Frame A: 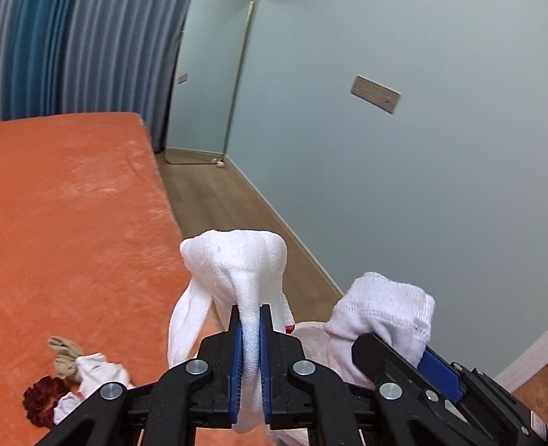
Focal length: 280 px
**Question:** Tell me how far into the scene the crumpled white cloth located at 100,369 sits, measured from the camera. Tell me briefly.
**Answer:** The camera is 283 millimetres from the crumpled white cloth located at 100,369.

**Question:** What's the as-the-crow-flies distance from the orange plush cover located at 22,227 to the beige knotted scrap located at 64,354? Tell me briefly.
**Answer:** Looks like 395 millimetres.

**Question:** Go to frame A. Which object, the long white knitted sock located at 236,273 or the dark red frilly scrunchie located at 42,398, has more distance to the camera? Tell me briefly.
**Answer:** The dark red frilly scrunchie is farther.

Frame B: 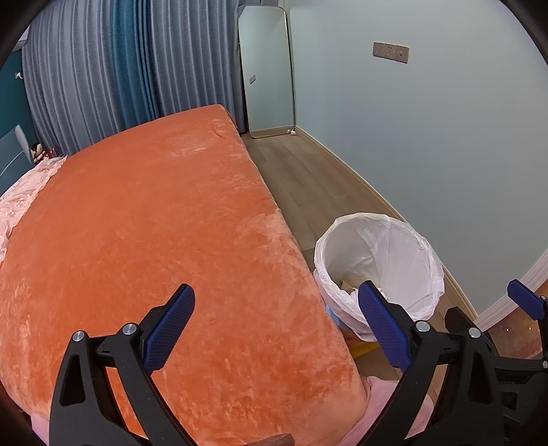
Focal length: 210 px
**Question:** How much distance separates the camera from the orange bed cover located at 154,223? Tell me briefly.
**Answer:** About 457 millimetres from the camera.

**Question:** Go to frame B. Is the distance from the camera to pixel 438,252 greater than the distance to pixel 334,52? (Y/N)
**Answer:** N

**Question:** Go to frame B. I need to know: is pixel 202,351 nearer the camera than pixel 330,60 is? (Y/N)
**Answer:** Y

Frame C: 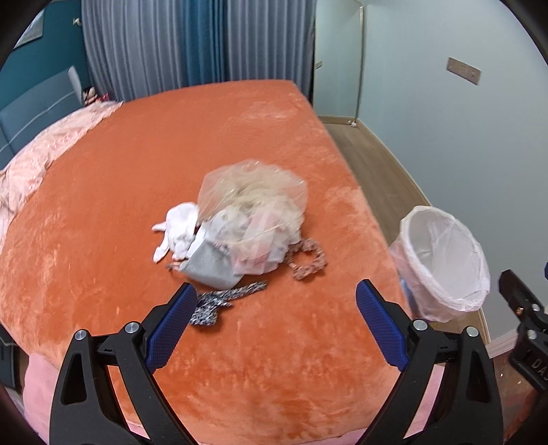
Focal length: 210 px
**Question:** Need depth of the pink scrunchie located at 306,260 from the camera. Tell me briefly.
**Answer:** Estimated at 335 millimetres.

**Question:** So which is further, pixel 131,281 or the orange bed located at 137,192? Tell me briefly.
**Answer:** The orange bed located at 137,192 is further away.

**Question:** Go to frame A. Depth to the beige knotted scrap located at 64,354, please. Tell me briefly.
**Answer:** It's roughly 286 millimetres from the lens.

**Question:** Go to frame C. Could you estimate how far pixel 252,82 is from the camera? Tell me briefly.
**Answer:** Its depth is about 1237 millimetres.

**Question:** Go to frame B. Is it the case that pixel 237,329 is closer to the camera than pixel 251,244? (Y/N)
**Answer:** Y

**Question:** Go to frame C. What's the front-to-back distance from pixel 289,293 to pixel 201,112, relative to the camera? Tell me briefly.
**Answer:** My estimate is 517 millimetres.

